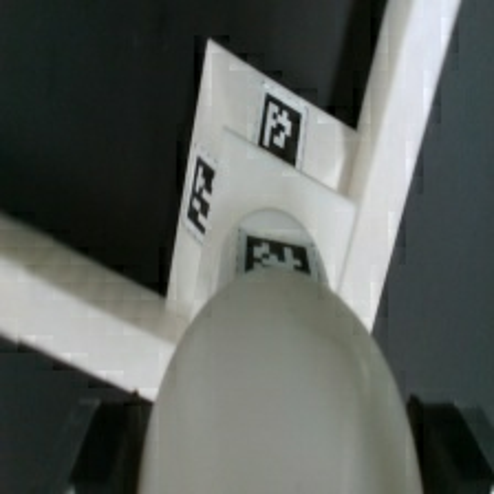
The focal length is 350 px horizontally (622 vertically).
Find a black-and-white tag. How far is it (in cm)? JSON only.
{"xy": [281, 124], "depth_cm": 17.7}
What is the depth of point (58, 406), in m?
0.214
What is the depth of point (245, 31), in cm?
18.5
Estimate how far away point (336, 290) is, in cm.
14.1
